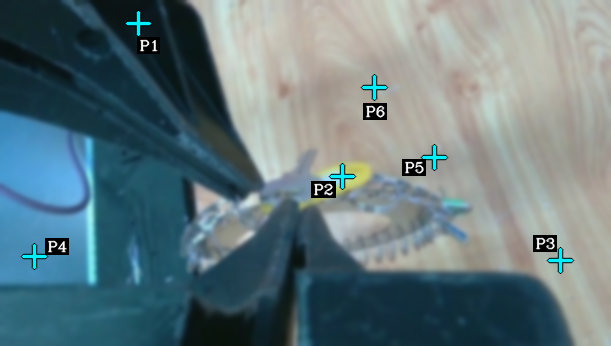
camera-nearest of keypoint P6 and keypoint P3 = keypoint P3
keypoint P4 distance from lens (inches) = 19.5
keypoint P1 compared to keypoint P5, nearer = keypoint P1
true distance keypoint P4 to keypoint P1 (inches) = 17.8
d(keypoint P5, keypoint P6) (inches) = 3.4
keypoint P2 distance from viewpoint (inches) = 6.9
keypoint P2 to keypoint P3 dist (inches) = 8.2
